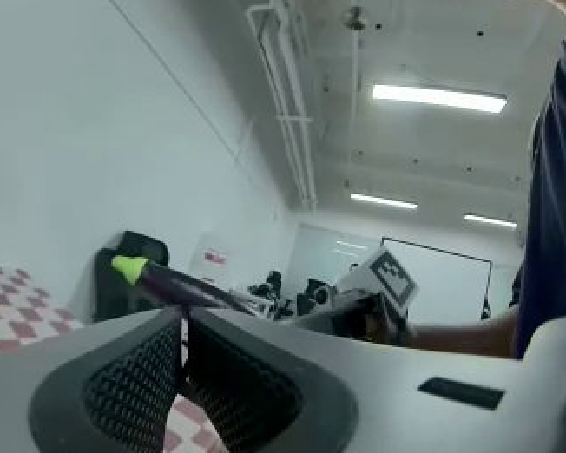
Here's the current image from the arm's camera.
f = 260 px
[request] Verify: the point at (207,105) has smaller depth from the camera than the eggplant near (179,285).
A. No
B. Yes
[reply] A
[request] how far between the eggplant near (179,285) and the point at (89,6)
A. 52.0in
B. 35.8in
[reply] A
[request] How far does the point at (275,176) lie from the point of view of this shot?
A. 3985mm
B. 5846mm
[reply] A
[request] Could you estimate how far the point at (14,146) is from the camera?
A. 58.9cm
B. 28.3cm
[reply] A
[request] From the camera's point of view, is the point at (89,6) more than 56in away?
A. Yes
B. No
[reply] B
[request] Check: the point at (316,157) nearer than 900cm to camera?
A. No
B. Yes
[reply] B
